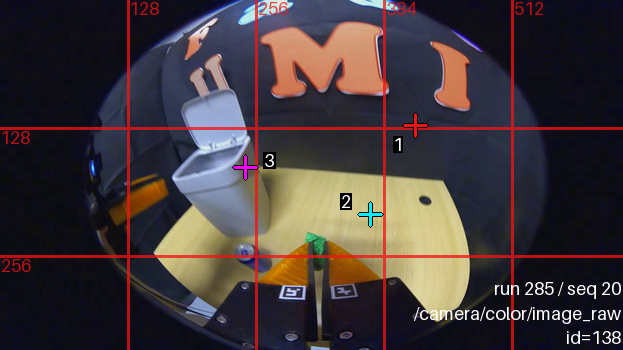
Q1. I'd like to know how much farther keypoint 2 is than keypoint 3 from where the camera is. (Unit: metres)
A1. 0.106

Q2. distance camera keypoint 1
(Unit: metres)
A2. 0.391

